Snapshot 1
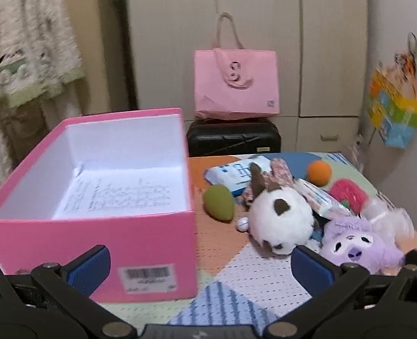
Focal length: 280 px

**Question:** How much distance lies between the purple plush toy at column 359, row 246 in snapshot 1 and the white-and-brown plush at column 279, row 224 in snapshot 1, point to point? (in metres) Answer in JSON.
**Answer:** {"value_m": 0.091}

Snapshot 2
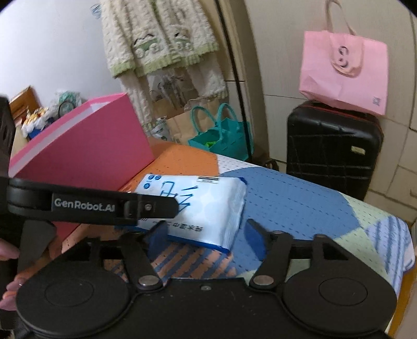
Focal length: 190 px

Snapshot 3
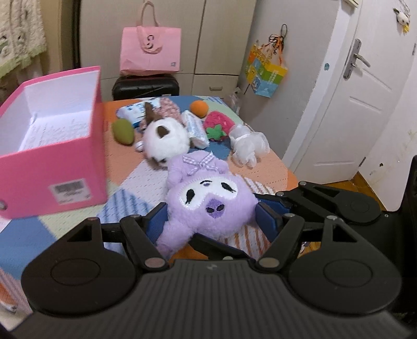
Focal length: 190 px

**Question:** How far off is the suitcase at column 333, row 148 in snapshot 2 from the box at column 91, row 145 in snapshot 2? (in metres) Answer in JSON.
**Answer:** {"value_m": 0.638}

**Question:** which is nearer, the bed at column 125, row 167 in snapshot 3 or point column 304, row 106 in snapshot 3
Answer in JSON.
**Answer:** {"value": "bed at column 125, row 167 in snapshot 3"}

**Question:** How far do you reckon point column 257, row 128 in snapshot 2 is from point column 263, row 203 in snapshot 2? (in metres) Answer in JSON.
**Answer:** {"value_m": 0.977}

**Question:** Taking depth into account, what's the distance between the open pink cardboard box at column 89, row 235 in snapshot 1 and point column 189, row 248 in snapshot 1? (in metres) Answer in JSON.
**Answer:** {"value_m": 0.080}

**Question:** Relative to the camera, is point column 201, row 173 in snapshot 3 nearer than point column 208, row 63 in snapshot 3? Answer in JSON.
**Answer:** {"value": true}

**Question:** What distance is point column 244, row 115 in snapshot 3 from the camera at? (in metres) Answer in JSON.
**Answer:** {"value_m": 1.316}

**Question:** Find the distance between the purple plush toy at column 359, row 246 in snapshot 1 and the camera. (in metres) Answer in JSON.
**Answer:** {"value_m": 0.256}

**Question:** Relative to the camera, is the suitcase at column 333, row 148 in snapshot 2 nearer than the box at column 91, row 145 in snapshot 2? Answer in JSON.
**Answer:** {"value": false}

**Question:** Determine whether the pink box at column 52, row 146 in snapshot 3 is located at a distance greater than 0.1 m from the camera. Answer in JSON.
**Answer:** {"value": true}

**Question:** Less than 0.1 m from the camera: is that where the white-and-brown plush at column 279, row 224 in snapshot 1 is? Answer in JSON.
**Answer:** {"value": false}

